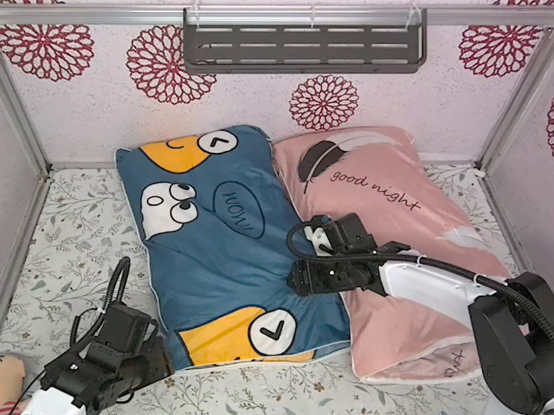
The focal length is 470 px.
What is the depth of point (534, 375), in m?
0.484
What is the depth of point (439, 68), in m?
1.073
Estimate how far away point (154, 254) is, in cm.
99.8
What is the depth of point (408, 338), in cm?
82.6
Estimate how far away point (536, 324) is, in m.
0.544
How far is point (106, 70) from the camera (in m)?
1.065
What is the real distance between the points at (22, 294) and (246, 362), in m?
0.502
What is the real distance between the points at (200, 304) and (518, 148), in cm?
87.6
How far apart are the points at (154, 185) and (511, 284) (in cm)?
76.5
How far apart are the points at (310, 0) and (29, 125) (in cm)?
73.7
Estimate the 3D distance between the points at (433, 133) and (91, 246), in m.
0.907
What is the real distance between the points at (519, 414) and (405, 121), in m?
0.821
